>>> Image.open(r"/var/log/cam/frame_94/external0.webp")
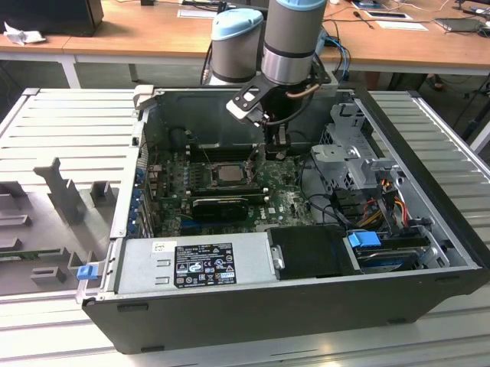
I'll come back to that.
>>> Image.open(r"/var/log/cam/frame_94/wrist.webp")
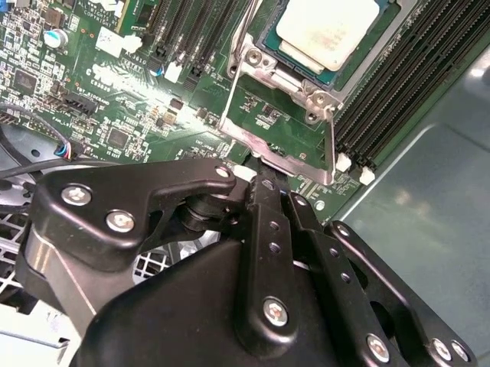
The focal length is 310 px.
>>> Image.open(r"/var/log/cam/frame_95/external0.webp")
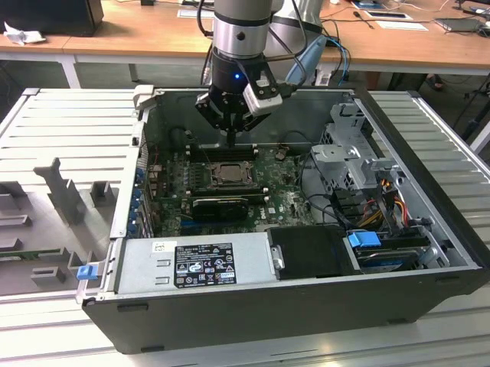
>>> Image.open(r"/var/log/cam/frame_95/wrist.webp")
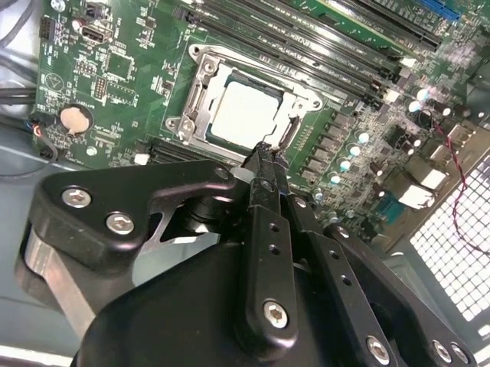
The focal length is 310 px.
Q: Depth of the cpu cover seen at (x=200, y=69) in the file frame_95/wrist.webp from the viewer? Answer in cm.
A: roughly 20.6 centimetres
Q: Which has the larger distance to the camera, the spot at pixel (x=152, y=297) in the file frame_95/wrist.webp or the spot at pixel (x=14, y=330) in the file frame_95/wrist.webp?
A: the spot at pixel (x=14, y=330) in the file frame_95/wrist.webp
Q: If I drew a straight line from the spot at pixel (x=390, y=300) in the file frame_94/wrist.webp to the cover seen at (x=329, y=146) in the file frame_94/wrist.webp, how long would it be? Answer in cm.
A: roughly 11.0 centimetres
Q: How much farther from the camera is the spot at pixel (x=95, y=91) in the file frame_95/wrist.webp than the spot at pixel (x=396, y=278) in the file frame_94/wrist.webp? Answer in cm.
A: 11.3 centimetres
